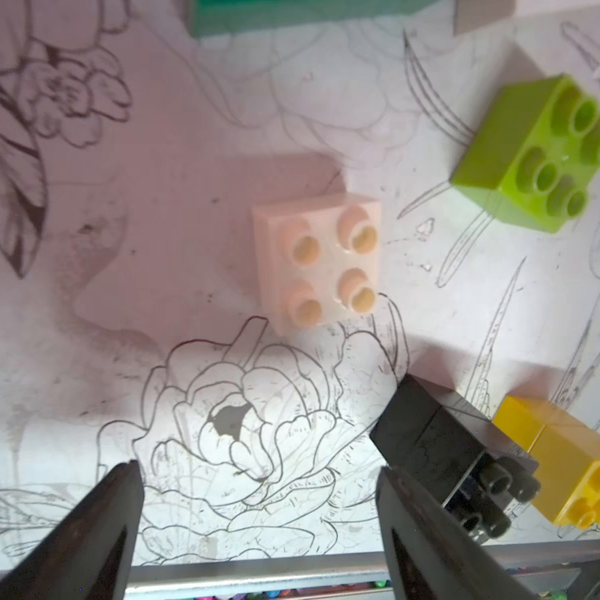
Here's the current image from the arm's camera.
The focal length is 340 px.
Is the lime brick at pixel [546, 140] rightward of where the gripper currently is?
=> yes
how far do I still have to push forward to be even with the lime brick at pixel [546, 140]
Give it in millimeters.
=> 41
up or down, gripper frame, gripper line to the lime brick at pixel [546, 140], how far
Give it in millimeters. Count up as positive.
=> +82
